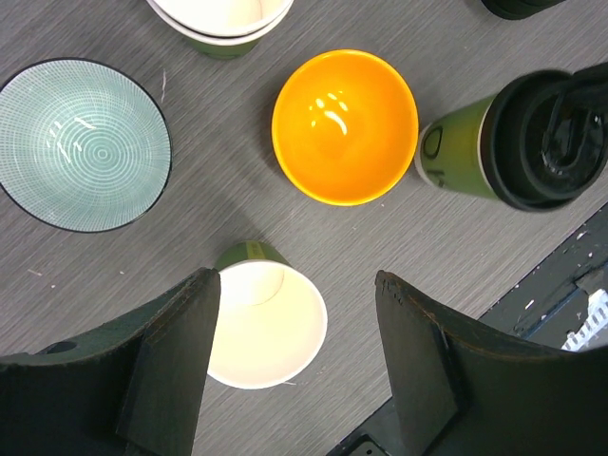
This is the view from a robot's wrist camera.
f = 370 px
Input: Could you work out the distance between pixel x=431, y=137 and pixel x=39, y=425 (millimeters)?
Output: 304 millimeters
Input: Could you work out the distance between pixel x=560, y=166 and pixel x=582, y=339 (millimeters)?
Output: 317 millimeters
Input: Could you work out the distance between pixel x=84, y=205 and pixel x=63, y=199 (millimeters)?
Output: 14 millimeters
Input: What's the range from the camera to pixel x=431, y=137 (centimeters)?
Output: 30.2 centimeters
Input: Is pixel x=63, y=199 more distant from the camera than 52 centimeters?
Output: no
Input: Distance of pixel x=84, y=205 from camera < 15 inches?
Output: yes
